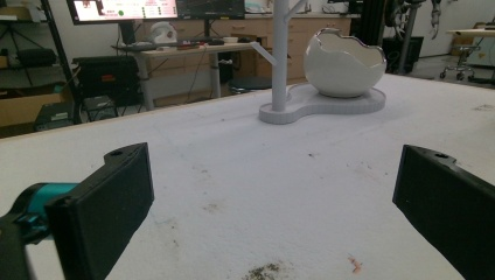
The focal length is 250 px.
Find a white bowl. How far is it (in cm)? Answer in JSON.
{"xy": [344, 63], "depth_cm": 37.6}
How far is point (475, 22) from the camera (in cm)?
411.2
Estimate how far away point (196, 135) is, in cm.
31.9
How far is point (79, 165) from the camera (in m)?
0.253
